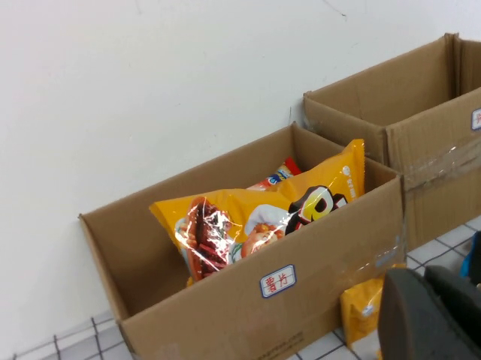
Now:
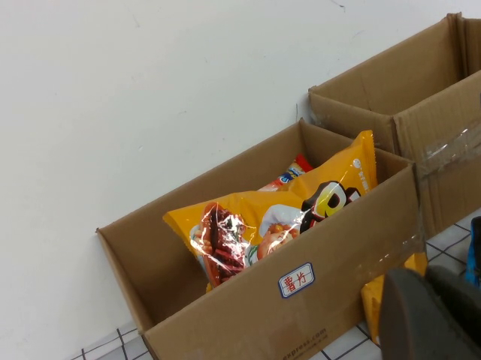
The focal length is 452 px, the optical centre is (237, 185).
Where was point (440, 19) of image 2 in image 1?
[438, 37]
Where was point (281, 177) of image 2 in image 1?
[269, 178]
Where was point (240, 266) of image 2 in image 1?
[223, 263]
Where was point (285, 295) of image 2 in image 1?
[265, 295]
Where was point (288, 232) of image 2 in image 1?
[274, 232]
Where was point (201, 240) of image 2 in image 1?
[186, 233]
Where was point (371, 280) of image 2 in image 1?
[351, 286]
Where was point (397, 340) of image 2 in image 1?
on the gripper
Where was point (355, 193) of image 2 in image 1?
[343, 199]
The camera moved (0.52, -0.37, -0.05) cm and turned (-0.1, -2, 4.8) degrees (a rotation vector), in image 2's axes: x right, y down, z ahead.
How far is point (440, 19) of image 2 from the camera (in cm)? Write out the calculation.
In image 1: (438, 37)
Lens distortion: small
With the camera's turn undone = (438, 37) rotated by (0.1, 2, -4.8) degrees = (444, 17)
Parallax in x = 444 - 440 = 4 px, too small to triangulate
Depth by eye ≈ 70.3 cm
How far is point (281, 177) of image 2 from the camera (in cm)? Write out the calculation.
In image 1: (269, 178)
Lens distortion: small
With the camera's turn undone = (269, 178) rotated by (0.1, 2, -4.8) degrees = (284, 174)
Parallax in x = 284 - 281 = 3 px, too small to triangulate
Depth by eye ≈ 58.2 cm
